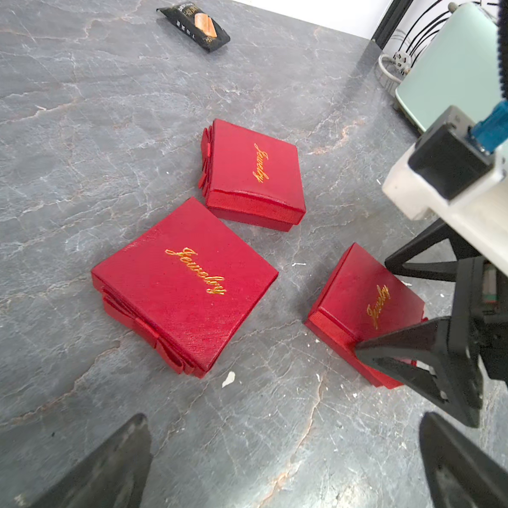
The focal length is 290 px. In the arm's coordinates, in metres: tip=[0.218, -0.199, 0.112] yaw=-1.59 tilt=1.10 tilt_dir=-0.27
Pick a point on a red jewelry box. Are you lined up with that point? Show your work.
Red jewelry box: at (250, 186)
Where the gripper would land if lowered vertically: (208, 440)
Error right in the image ≈ 0.003 m
Error up in the image ≈ 0.171 m
Image right, in the arm's axes = (cos(yaw), sin(yaw)) = (cos(-1.59), sin(-1.59)) = (-0.019, -1.000)
Image up, in the arm's axes = (-sin(yaw), cos(yaw)) = (1.000, -0.019)
Move = error right × image right + error up × image up = 0.003 × (-0.019, -1.000) + 0.171 × (1.000, -0.019) = (0.171, -0.006) m
Target = tip + move = (0.218, -0.199) + (0.171, -0.006) = (0.389, -0.205) m
Distance to move = √(0.171² + (-0.006)²) = 0.171 m
Lined up (within 0.02 m)? 0.171 ≥ 0.02, so no
